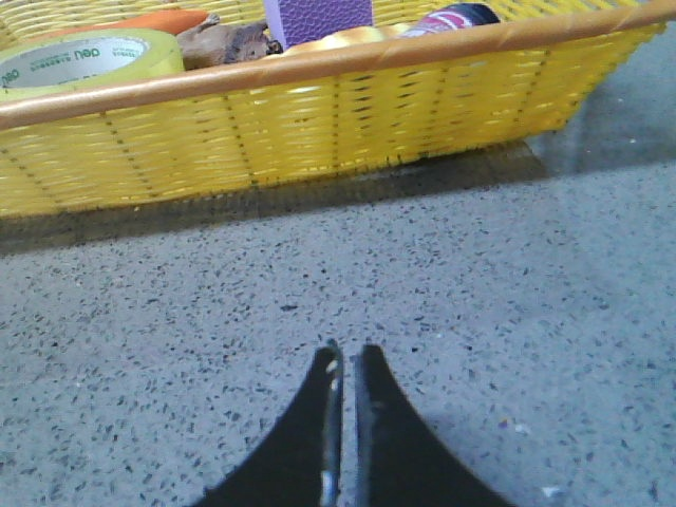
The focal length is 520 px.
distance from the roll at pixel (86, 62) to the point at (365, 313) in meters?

0.243 meters

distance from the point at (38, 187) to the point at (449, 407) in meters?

0.192 meters

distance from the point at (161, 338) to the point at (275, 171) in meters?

0.092 meters

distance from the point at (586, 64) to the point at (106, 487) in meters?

0.224 meters

